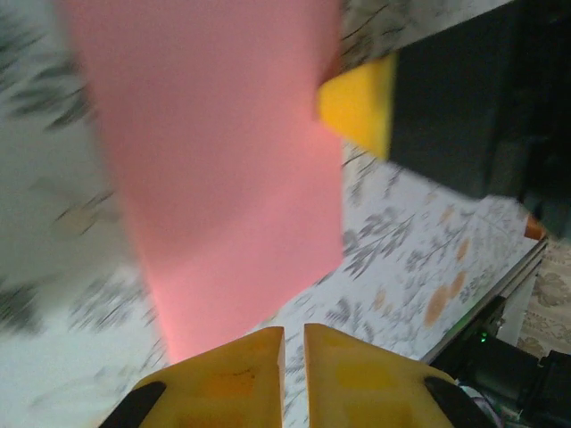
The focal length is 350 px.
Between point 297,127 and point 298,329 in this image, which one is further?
point 298,329

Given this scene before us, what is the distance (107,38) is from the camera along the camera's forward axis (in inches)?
3.41

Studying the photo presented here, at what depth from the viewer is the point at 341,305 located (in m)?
0.197

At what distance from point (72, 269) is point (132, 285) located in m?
0.019

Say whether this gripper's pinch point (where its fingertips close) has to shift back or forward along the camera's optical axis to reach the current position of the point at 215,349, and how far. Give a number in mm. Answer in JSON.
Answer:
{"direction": "back", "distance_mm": 17}

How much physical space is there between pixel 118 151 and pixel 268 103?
0.179ft

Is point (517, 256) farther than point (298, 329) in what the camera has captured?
Yes

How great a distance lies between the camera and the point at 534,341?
62.5 centimetres

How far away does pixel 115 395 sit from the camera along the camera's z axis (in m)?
0.116

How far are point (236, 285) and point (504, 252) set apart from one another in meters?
0.397

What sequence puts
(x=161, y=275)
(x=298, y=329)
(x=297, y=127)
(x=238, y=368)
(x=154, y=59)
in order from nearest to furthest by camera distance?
(x=238, y=368)
(x=154, y=59)
(x=161, y=275)
(x=297, y=127)
(x=298, y=329)

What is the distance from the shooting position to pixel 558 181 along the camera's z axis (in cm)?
9.9

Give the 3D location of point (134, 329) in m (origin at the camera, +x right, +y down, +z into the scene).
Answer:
(-0.051, 0.038, 0.114)

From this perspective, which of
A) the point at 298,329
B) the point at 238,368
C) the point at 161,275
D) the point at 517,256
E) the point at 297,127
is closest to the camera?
the point at 238,368

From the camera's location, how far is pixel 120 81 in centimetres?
9.1

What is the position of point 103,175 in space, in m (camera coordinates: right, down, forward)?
(-0.051, -0.011, 0.095)

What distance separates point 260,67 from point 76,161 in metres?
0.065

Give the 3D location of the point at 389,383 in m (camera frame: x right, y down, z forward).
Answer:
(0.018, 0.031, 0.063)

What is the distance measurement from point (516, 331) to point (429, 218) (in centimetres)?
51.6

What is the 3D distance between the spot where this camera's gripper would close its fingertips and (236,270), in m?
0.050

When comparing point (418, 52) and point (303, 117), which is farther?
point (303, 117)

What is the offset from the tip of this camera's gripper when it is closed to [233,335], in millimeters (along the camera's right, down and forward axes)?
(-25, 17, 52)

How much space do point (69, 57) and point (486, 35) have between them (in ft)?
0.362

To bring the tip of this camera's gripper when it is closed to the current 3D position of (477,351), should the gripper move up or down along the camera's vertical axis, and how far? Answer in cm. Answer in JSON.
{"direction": "down", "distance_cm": 11.4}

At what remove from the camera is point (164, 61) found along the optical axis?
9.7 cm

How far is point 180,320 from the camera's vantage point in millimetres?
126

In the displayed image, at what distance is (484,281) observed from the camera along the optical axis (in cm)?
39.3
